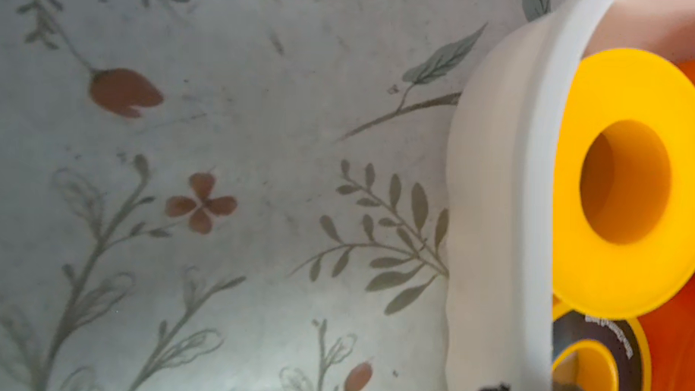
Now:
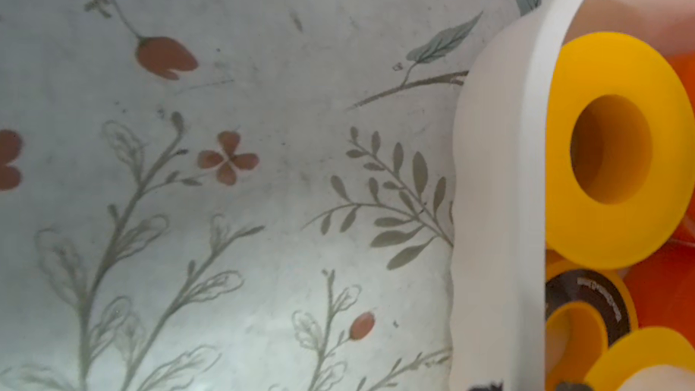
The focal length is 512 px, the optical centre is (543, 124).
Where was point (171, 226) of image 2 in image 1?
[138, 284]
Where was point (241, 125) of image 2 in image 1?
[216, 165]
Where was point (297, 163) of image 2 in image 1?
[281, 204]
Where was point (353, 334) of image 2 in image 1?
[348, 388]
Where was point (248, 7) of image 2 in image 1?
[220, 30]
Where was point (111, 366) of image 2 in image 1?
out of view
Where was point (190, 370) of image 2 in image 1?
out of view
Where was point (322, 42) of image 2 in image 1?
[307, 65]
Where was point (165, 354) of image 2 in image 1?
out of view
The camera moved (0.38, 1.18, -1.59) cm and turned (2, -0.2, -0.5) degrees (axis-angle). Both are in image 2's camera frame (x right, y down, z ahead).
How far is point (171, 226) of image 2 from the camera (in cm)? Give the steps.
Same point in image 1: (138, 284)
Lens distortion: small, but non-square pixels can throw off triangulation
Depth ≈ 12.3 cm
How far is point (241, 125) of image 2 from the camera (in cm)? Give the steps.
Same point in image 1: (216, 165)
Lens distortion: small
Without the rotation = (216, 165) rotated by (-2, 0.2, 0.5) degrees = (217, 180)
Shift in y = 180 − 125 = 55 px
Pixels from centre = 180 − 124 = 56 px
Depth = (focal length × move down − pixels from centre × move ahead) / shift = (512 × 1.18 − 56 × (-1.59)) / 55 = (604.16 − (-89.04)) / 55 = 693.2 / 55 = 12.6 cm
